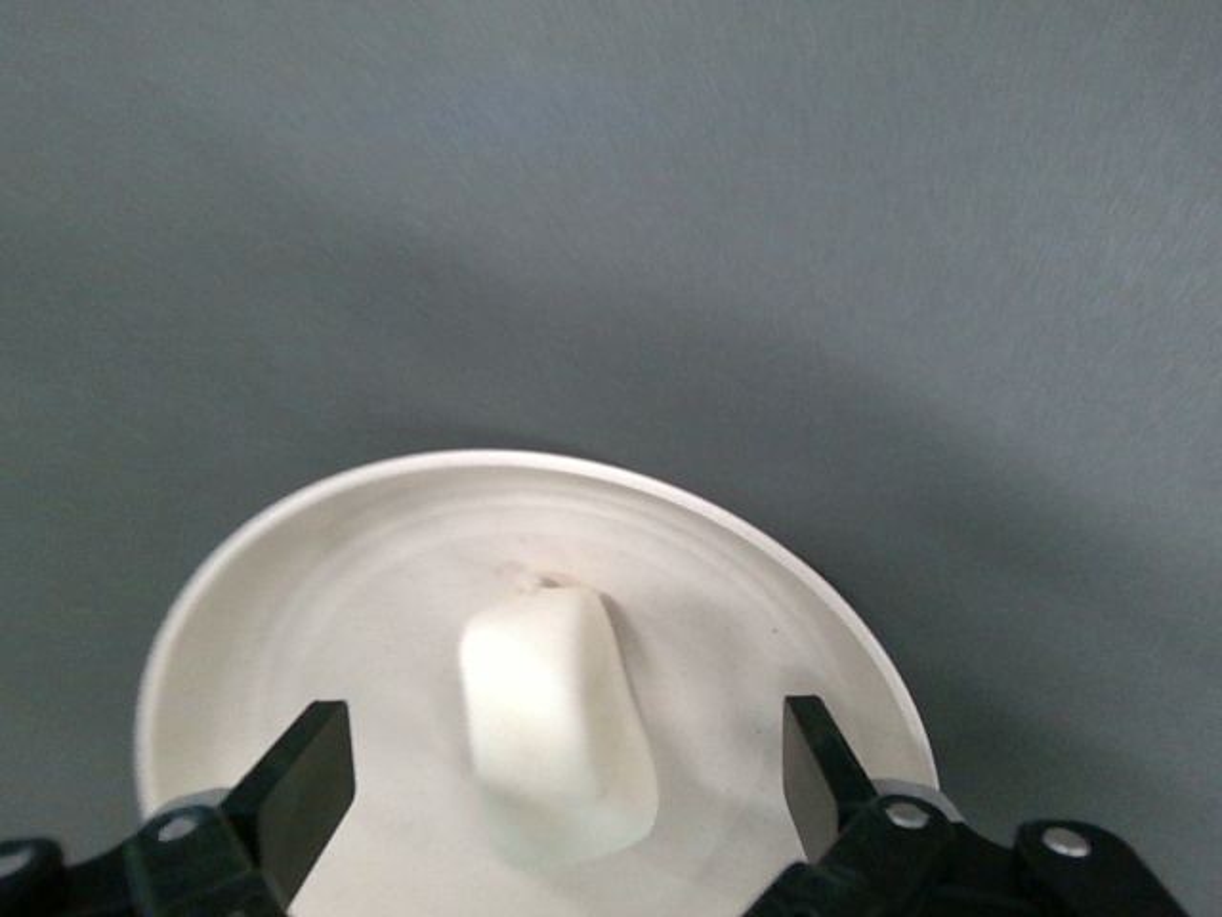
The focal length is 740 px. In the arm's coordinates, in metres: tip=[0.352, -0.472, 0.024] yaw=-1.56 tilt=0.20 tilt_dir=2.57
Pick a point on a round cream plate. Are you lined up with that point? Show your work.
Round cream plate: pixel (340, 597)
Where the gripper would land: (581, 705)
Offset right in the image ≈ -0.065 m
Offset up in the image ≈ 0.022 m
Image right, in the arm's axes = (cos(yaw), sin(yaw)) = (cos(-1.56), sin(-1.56)) = (0.011, -1.000)
Image up, in the arm's axes = (-sin(yaw), cos(yaw)) = (1.000, 0.011)
Move = offset right × image right + offset up × image up = -0.065 × (0.011, -1.000) + 0.022 × (1.000, 0.011) = (0.021, 0.065) m
Target = tip + move = (0.352, -0.472) + (0.021, 0.065) = (0.373, -0.407) m
Length of the move = √(0.021² + 0.065²) = 0.068 m
Lined up (within 0.02 m)? 0.068 ≥ 0.02, so no
